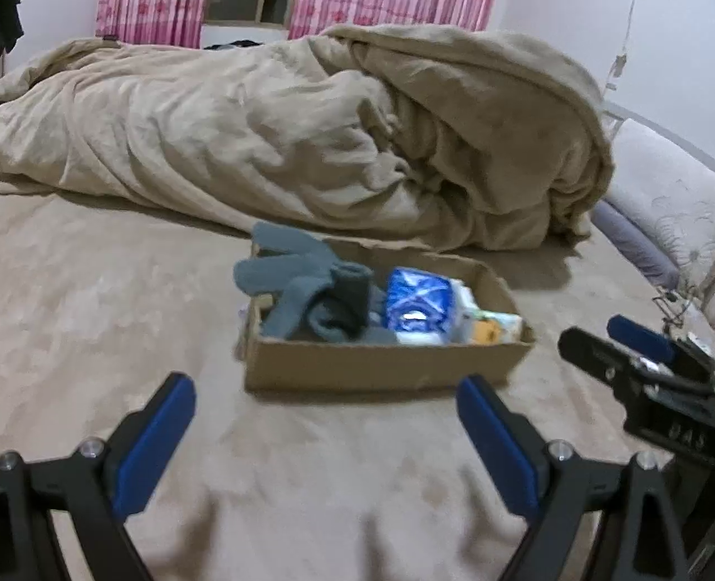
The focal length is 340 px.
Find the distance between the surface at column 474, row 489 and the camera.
About 9.0 inches.
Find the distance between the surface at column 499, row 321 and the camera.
About 11.3 inches.
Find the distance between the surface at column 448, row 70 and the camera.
About 13.2 inches.
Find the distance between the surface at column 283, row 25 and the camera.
About 78.5 inches.
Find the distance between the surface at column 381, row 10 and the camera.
About 75.1 inches.
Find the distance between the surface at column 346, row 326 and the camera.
About 9.8 inches.
